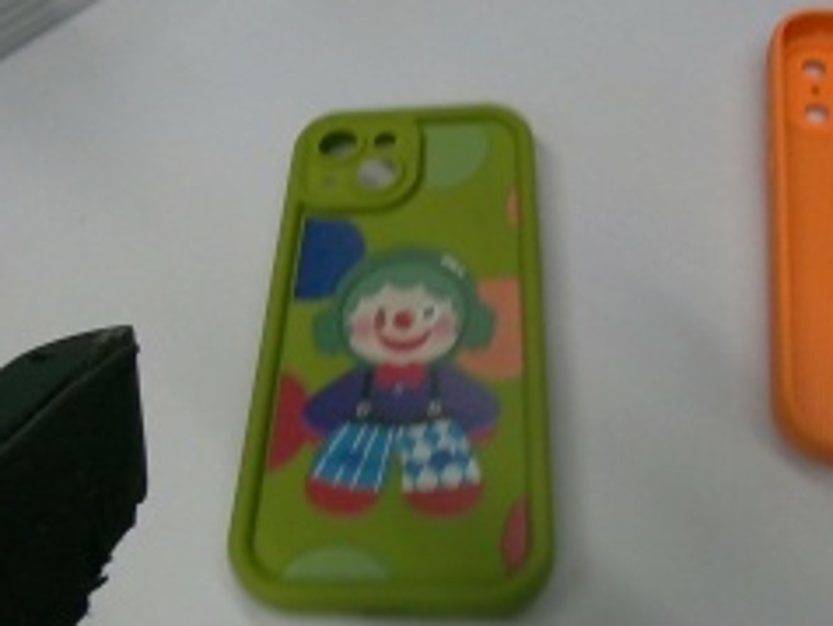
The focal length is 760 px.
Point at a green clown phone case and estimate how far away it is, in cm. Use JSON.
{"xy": [393, 487], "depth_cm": 18.1}
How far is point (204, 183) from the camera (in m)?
0.256
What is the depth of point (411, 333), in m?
0.203
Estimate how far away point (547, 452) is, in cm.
18.0
